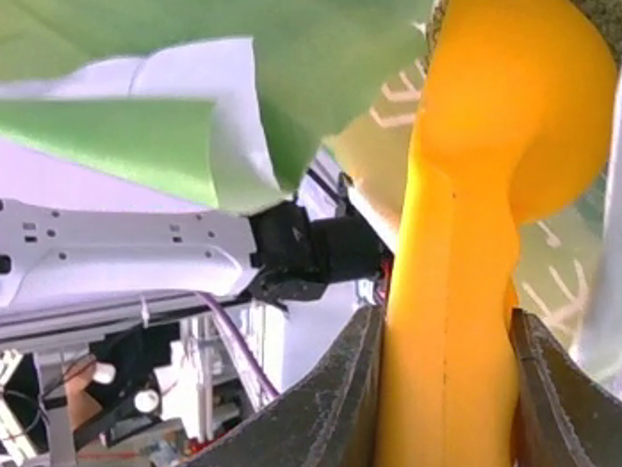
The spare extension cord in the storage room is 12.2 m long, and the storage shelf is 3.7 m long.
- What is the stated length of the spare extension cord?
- It is 12.2 m.
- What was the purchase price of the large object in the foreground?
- The photo cannot show that.
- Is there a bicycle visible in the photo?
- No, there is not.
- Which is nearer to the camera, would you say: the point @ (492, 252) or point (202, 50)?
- the point @ (492, 252)
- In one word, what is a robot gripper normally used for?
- Grasping
